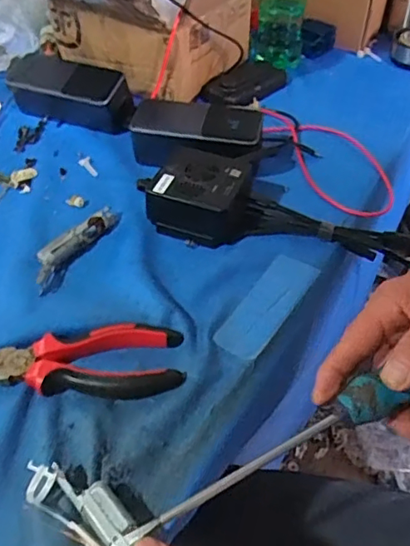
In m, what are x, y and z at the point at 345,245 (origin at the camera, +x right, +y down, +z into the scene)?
(0.129, -0.025, 0.497)

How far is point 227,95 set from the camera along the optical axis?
25.17 inches

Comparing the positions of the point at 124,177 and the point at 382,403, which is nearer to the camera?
the point at 382,403

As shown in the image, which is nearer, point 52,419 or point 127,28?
point 52,419

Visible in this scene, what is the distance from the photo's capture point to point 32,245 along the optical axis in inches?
20.00

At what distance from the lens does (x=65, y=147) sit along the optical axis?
1.975ft

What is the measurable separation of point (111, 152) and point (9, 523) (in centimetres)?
37.3

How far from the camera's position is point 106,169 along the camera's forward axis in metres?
0.573

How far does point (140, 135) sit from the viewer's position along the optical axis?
0.549m

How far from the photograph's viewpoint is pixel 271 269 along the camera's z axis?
0.478m

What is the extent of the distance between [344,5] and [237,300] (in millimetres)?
487

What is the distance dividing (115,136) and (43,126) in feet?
0.279

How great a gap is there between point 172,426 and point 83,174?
0.295 metres

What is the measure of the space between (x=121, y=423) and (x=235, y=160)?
0.259 meters

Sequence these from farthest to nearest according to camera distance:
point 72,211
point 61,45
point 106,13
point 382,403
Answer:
point 61,45 → point 106,13 → point 72,211 → point 382,403

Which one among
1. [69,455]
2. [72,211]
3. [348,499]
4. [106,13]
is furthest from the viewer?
[106,13]

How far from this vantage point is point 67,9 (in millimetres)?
633

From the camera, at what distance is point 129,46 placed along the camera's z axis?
24.41 inches

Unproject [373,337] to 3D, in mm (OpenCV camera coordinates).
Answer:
(107, 40, 345)

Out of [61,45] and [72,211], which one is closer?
[72,211]

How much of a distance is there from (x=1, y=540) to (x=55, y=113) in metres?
0.453

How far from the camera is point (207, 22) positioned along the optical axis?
23.48 inches

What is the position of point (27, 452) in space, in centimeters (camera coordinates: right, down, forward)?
(-11.4, 11.5, 37.0)
